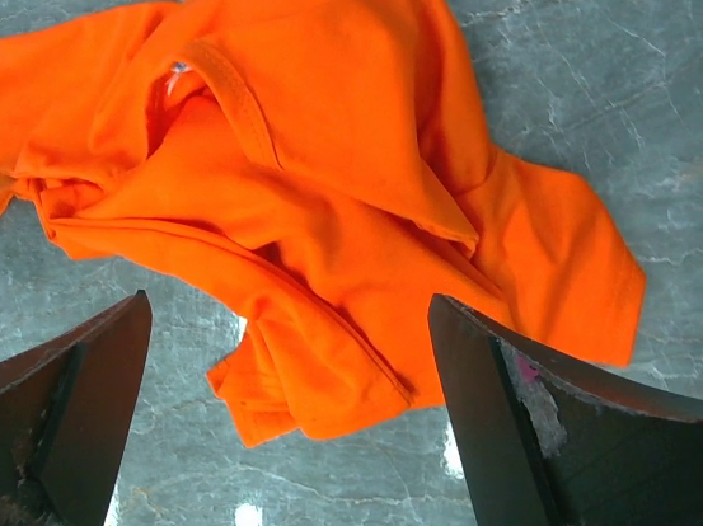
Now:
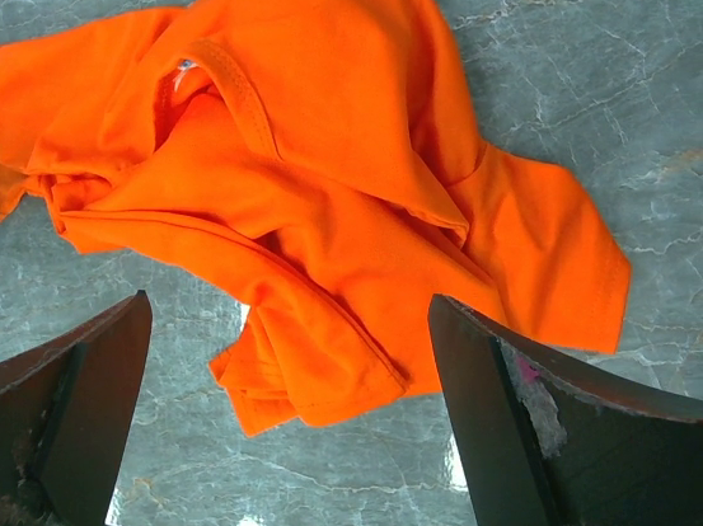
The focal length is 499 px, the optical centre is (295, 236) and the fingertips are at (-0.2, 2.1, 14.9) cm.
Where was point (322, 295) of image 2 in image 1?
[325, 308]
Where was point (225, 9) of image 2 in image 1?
[221, 6]
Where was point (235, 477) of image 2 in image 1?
[235, 487]
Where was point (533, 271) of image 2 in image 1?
[544, 283]
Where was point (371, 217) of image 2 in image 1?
[376, 229]
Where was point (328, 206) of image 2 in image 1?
[331, 217]
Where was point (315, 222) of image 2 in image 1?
[317, 234]
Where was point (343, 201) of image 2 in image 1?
[347, 212]
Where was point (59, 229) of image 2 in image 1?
[49, 234]
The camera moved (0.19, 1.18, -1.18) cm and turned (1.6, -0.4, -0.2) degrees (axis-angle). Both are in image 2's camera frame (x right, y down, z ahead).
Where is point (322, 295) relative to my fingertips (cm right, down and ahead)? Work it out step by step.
Same point in image 1: (325, 308)
Lens distortion: small
Without the rotation = (325, 308) rotated by (-1.6, 0.4, 0.2) degrees = (328, 322)
Disparity in y = 322 - 295 = 27 px
Pixels from centre = 322 - 236 = 86 px
Depth = (focal length * move down - pixels from centre * move ahead) / disparity = (499 * 1.18 - 86 * (-1.18)) / 27 = (588.82 - (-101.48)) / 27 = 690.3 / 27 = 25.6 cm
Right of the camera = (x - centre x) * depth / focal length = (322 - 295) * 25.6 / 499 = 1.4 cm
Down from the camera = (y - centre y) * depth / focal length = (295 - 236) * 25.6 / 499 = 3.0 cm
Offset = (right, down, depth) - fingertips = (1.4, 3.0, 25.6) - (-0.2, 2.1, 14.9) = (1.6, 0.9, 10.7) cm
Between the fingers? no
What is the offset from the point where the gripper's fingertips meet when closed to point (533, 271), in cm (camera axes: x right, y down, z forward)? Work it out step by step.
Same point in image 1: (544, 283)
Lens distortion: small
Without the rotation = (544, 283) rotated by (-1.6, 0.4, 0.2) degrees = (549, 298)
Disparity in y = 298 - 271 = 27 px
Pixels from centre = 298 - 236 = 62 px
Depth = (focal length * move down - pixels from centre * move ahead) / disparity = (499 * 1.18 - 62 * (-1.18)) / 27 = (588.82 - (-73.16)) / 27 = 661.98 / 27 = 24.5 cm
Right of the camera = (x - centre x) * depth / focal length = (533 - 295) * 24.5 / 499 = 11.7 cm
Down from the camera = (y - centre y) * depth / focal length = (271 - 236) * 24.5 / 499 = 1.7 cm
Offset = (right, down, depth) - fingertips = (11.7, 1.7, 24.5) - (-0.2, 2.1, 14.9) = (11.9, -0.4, 9.6) cm
Between the fingers? no
